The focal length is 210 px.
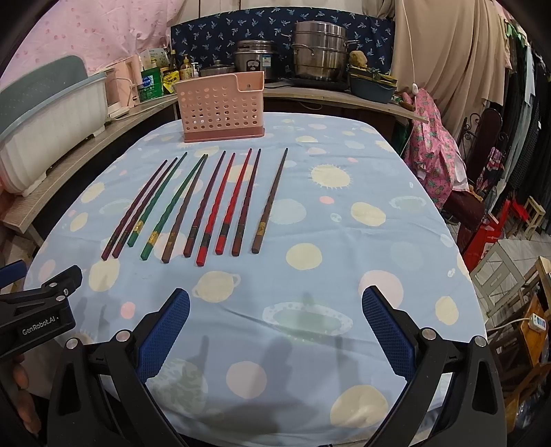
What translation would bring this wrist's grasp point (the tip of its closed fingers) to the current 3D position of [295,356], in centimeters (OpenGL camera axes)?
(1.3, -5.9, -1.3)

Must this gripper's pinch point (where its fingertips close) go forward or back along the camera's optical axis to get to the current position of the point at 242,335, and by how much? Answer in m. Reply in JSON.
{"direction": "forward", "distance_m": 0.025}

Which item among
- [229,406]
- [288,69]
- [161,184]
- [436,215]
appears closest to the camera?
[229,406]

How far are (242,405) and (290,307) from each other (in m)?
0.092

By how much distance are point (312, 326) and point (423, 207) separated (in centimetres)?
24.9

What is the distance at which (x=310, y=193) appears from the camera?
28.2 cm

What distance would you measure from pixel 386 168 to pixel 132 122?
648 mm

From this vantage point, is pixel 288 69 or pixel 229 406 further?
pixel 288 69

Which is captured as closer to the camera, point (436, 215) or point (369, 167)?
point (436, 215)

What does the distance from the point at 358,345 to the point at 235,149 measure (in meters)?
0.373

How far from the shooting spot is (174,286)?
0.184 m

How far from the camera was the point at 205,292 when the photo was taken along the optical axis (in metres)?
0.181

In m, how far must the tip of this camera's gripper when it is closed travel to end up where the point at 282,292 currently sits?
0.056

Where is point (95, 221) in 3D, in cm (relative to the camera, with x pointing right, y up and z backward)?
(-28.9, 1.5, -24.8)

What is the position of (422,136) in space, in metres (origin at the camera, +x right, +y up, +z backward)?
(0.702, 0.458, -0.778)

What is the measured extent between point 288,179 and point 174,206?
6.54 inches

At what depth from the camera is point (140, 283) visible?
0.183 m

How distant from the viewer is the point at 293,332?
15.6 cm

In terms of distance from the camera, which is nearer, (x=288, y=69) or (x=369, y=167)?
(x=369, y=167)

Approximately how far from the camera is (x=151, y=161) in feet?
1.213

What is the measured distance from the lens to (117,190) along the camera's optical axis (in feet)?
0.998

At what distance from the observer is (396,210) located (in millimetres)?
261

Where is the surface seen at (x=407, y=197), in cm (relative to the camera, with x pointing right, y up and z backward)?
(20.0, 5.1, -28.1)

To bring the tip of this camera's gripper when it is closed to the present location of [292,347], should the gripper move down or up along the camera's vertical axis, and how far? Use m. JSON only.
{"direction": "down", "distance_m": 0.053}

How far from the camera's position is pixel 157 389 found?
0.114 meters

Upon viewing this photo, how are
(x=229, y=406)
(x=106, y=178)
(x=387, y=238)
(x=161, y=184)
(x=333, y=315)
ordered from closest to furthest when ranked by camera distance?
(x=229, y=406)
(x=333, y=315)
(x=387, y=238)
(x=161, y=184)
(x=106, y=178)

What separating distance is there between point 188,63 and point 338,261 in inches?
54.28
